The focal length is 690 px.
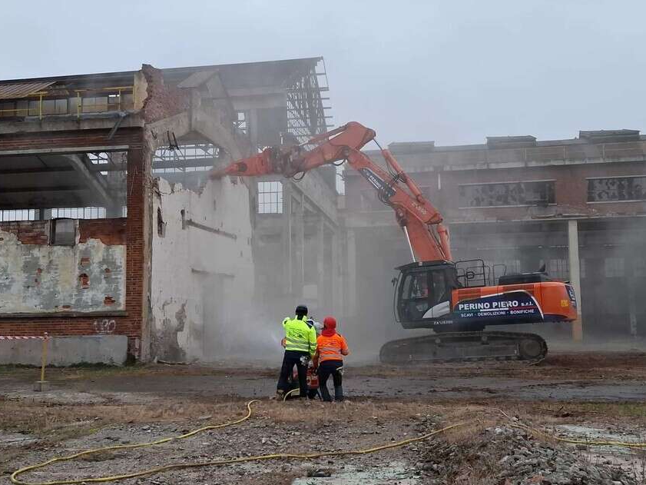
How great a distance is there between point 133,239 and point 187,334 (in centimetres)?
363

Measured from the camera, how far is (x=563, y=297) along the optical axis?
16741 mm

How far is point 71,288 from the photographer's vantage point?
665 inches

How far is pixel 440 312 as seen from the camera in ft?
57.7

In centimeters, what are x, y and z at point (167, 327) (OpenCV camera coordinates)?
(-401, 218, 1783)

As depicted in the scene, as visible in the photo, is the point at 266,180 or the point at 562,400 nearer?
the point at 562,400

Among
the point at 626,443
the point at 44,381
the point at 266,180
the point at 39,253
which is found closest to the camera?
the point at 626,443

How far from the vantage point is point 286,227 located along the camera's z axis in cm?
2516

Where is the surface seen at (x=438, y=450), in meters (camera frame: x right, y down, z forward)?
(1.04, 1.88, 6.18)

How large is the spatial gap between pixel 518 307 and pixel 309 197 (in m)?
12.6

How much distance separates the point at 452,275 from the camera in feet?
58.5

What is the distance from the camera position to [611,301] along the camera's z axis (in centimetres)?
3603

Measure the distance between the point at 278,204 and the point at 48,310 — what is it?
19.9m

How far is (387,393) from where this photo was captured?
444 inches

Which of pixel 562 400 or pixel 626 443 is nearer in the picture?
pixel 626 443

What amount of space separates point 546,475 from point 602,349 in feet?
77.8

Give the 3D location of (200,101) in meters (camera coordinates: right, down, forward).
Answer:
(-3.60, -4.15, 20.29)

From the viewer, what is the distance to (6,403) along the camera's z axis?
1059cm

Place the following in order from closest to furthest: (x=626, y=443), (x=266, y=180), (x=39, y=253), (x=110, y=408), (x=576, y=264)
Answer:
(x=626, y=443) < (x=110, y=408) < (x=39, y=253) < (x=266, y=180) < (x=576, y=264)

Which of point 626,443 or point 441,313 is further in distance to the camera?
point 441,313

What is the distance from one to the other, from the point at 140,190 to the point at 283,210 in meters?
8.83

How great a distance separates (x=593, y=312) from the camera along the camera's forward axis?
3614cm

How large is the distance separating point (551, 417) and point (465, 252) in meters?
27.5
